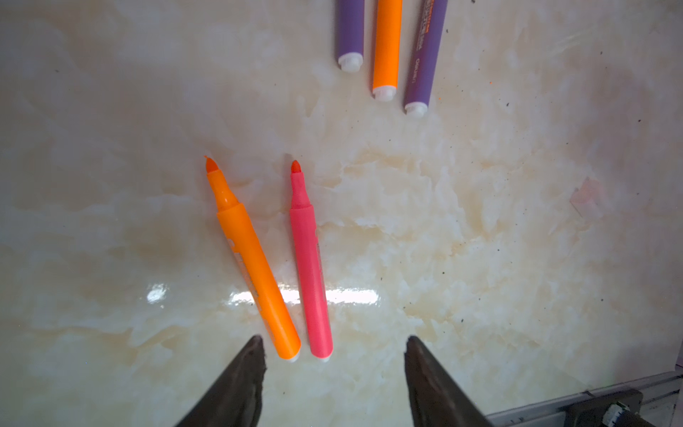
How far back from the lens is the bare orange pen at (254, 266)?
1) 13.5 centimeters
2) 26.5 centimeters
3) 52.2 centimeters
4) 6.8 centimeters
1
Measure the bare orange pen at (254, 266) to the spot at (459, 337), straight line.
1) 20.0 centimeters
2) 12.4 centimeters
1
In this picture, how far from the camera is the spot at (459, 337)?
1) 15.1 centimeters
2) 22.1 centimeters
3) 10.3 centimeters
2
How much distance separates the camera from the spot at (263, 197)?
1) 26.3 centimeters
2) 14.4 centimeters
2
